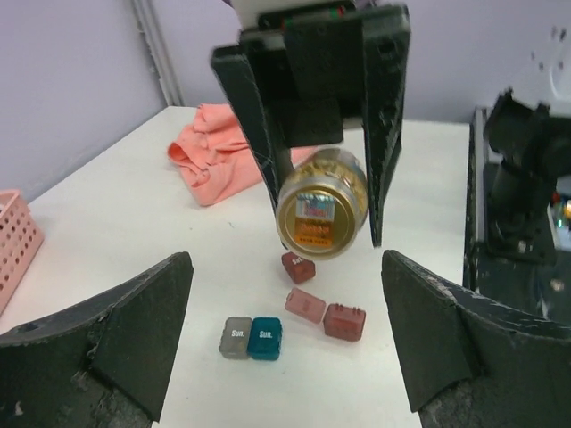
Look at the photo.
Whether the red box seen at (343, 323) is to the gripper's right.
Yes.
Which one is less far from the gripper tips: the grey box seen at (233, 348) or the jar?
The jar.
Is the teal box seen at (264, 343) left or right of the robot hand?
Left.
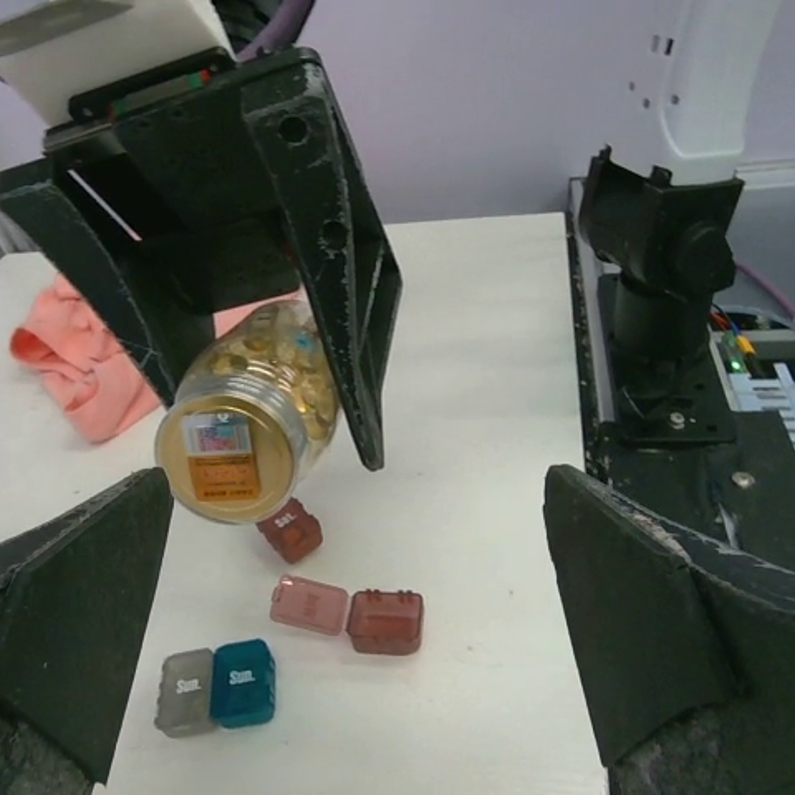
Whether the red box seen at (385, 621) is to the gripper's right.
Yes.
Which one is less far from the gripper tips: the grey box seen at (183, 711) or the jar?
The jar.
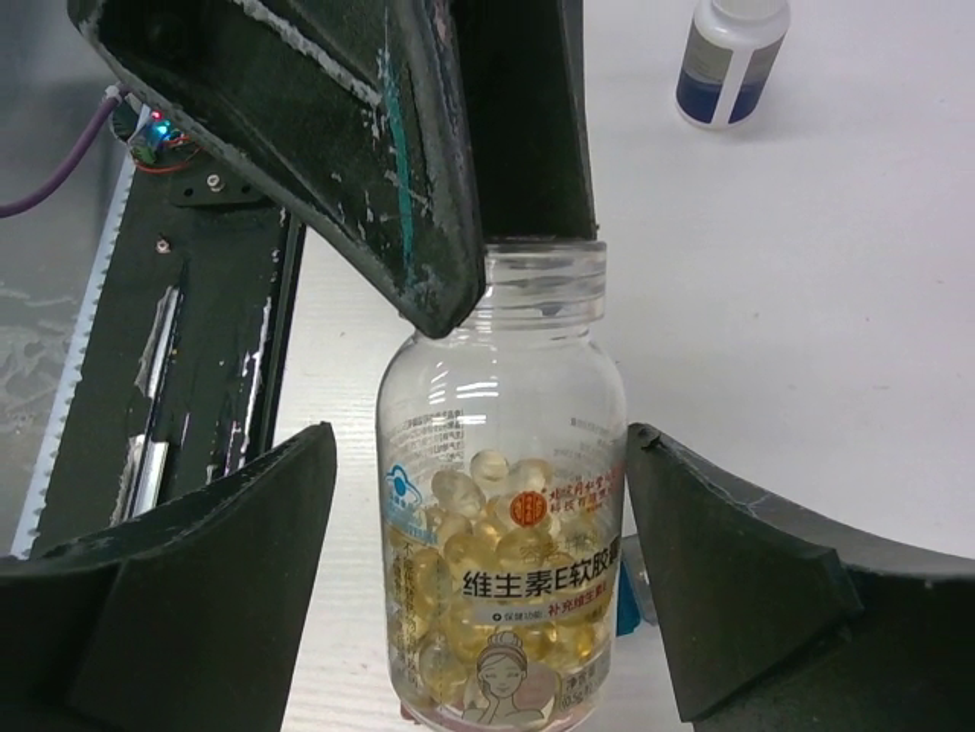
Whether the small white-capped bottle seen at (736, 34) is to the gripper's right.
Yes.
